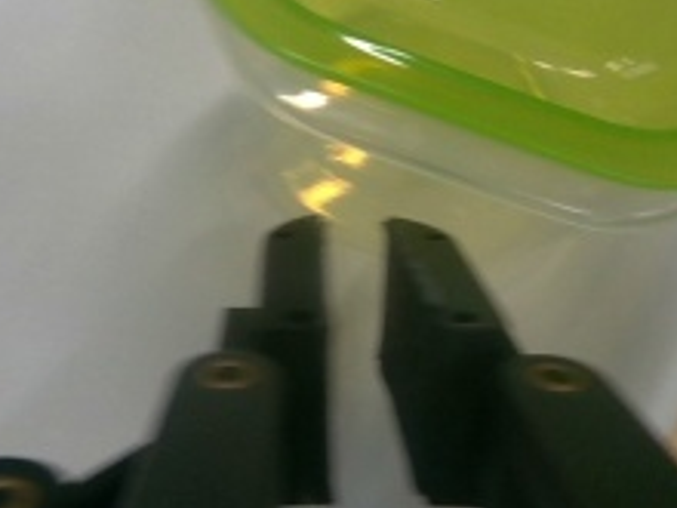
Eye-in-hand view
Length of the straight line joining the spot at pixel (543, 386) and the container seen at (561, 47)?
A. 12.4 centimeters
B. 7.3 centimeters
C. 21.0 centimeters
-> A
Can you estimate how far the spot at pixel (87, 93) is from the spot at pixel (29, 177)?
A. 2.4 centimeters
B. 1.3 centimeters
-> A
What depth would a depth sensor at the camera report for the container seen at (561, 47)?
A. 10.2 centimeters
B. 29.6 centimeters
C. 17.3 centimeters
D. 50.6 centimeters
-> C
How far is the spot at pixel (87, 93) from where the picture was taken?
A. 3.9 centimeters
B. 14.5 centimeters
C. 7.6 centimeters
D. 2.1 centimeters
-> B
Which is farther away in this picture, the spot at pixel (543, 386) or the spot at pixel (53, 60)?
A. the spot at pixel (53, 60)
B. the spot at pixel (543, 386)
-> A
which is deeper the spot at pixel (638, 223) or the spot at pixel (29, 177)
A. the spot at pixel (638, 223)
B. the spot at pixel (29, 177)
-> A
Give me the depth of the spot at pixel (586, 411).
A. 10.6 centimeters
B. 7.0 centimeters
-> B
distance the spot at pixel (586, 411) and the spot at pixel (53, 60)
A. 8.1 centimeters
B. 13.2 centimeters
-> B
